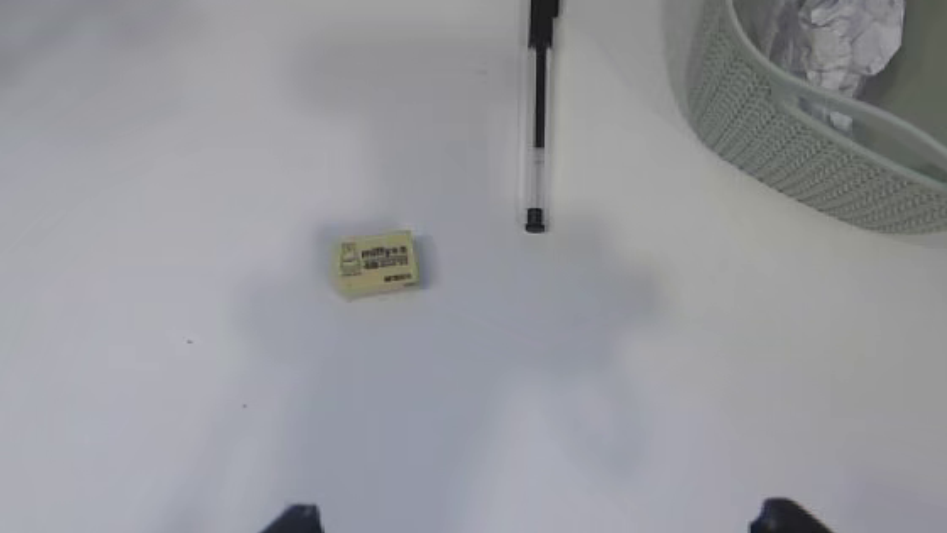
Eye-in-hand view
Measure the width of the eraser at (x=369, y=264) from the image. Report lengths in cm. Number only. 2.3
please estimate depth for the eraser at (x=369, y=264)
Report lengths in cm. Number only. 32.9
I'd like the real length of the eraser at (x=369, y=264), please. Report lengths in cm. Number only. 3.2
